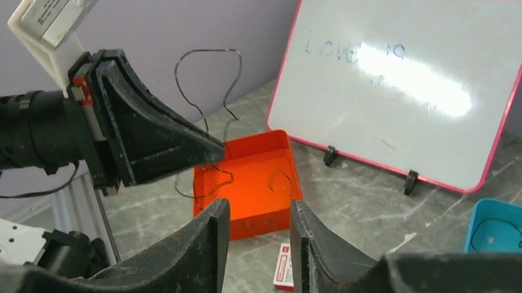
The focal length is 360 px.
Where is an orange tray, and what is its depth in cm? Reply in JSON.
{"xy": [263, 188], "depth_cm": 67.4}
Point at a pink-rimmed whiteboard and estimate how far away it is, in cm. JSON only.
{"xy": [404, 63], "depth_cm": 60.6}
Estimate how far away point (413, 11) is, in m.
0.60
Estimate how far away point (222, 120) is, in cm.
82.4
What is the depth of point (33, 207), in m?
0.75
